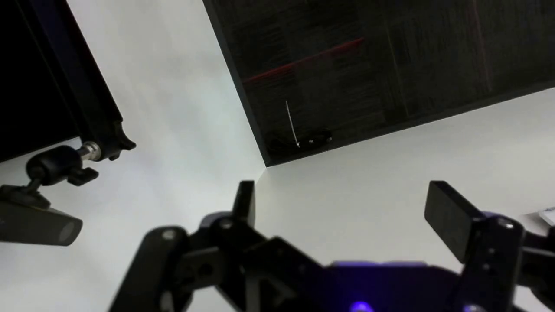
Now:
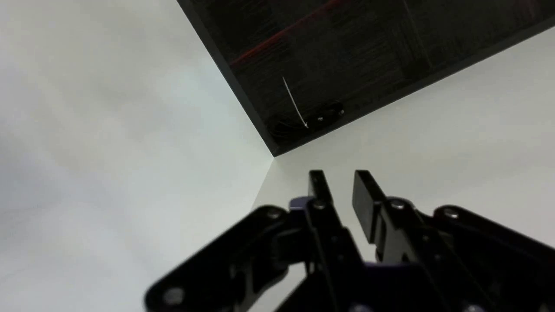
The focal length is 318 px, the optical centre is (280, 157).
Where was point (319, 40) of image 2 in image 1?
[321, 76]
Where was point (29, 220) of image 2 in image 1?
[106, 171]
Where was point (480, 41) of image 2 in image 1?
[448, 102]
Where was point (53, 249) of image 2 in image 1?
[117, 195]
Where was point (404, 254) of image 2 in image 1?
on the gripper
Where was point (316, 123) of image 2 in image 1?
[307, 144]
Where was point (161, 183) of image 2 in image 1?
[185, 167]
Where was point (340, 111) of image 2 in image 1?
[329, 138]
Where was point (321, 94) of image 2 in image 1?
[315, 121]
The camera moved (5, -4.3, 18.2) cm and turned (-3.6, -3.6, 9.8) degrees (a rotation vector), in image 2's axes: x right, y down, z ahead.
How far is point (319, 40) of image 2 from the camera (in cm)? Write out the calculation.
In image 1: (321, 76)
Lens distortion: small
With the camera's turn undone = (321, 76) rotated by (3.6, 3.6, -9.8) degrees = (326, 46)
Disparity in x = 326 - 319 = 7 px, too small to triangulate
Estimated depth ≈ 110.5 cm
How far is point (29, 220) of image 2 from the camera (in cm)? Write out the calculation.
In image 1: (106, 171)
Lens distortion: small
With the camera's turn undone = (106, 171) rotated by (3.6, 3.6, -9.8) degrees = (135, 178)
Disparity in x = 135 - 29 = 106 px
Pixels from centre = 135 - 280 = -145 px
Depth = (focal length · move right - pixels from centre · move ahead) / disparity = (318 · 5 - (-145) · 18.2) / 106 = (1590 - (-2639)) / 106 = 4229 / 106 = 39.9 cm
